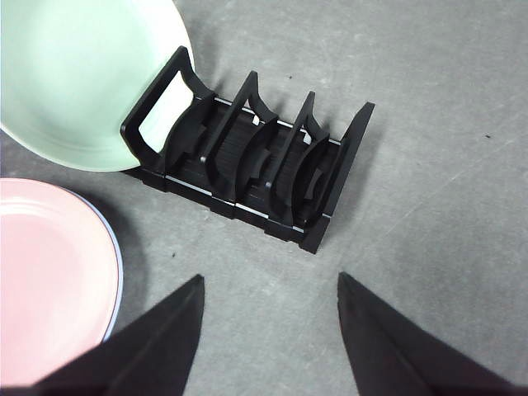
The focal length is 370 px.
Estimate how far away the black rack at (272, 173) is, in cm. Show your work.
Actual size ≈ 18.3 cm
Edges: (138, 100), (345, 179)
Size in the image = √((345 − 138)² + (179 − 100)²) = 222 px
Depth = focal length × actual size / size in the image = 370 × 18.3 / 222 = 30.5 cm
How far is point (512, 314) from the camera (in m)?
0.321
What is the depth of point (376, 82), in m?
0.432
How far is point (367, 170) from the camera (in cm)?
37.9
